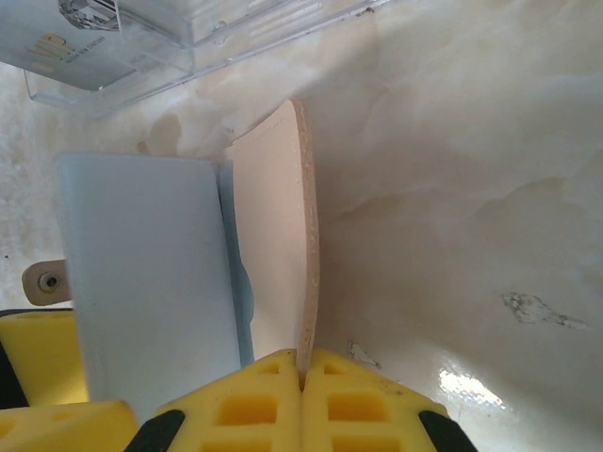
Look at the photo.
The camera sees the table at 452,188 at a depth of 9.4 cm.
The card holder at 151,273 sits 11.2 cm from the camera.
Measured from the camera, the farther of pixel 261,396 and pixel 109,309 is pixel 109,309.
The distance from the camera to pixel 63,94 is 23.7 cm.
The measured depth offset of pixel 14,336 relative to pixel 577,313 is 7.6 cm.
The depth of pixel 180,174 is 12.3 cm.
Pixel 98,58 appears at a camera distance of 16.5 cm.
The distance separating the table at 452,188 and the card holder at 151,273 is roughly 8.9 cm.
